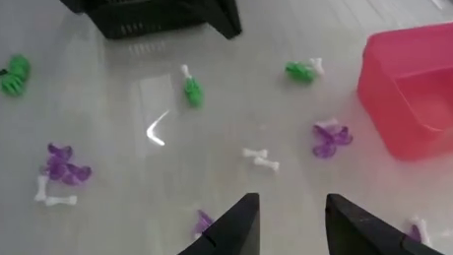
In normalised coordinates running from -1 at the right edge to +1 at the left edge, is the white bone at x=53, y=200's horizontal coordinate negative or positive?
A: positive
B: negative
A
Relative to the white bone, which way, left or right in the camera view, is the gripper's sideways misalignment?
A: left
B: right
B
